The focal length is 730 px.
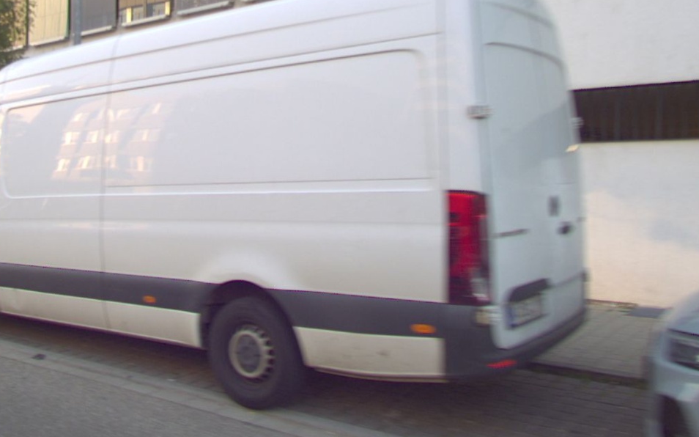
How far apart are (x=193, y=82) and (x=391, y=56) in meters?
1.51

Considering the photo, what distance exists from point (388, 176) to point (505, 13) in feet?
3.50

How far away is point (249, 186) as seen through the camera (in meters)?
4.56

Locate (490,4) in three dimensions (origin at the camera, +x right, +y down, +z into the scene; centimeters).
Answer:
(73, -111, 401)

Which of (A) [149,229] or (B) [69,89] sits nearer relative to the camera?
(A) [149,229]

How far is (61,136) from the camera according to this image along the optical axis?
5.56 meters

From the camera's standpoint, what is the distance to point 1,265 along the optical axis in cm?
603

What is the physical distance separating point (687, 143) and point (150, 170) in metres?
5.77

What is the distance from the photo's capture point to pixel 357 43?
13.8 ft

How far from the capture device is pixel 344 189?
420cm

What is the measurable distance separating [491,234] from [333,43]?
1.39m

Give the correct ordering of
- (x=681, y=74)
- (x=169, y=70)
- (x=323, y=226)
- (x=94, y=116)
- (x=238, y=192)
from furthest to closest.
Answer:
(x=681, y=74)
(x=94, y=116)
(x=169, y=70)
(x=238, y=192)
(x=323, y=226)

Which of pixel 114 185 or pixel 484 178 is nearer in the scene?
pixel 484 178

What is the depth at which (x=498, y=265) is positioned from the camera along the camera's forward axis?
3.89 metres

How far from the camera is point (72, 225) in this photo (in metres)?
5.45

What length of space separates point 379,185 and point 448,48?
78 cm

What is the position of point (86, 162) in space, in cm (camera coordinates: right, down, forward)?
(-202, -41, 540)

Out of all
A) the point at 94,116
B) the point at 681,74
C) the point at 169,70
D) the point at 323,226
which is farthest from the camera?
the point at 681,74

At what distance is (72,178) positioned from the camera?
215 inches

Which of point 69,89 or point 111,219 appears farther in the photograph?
point 69,89

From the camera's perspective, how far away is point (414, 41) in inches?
159

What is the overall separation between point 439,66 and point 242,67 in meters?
1.34

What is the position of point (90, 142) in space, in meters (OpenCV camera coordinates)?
(-1.99, -0.56, 5.37)
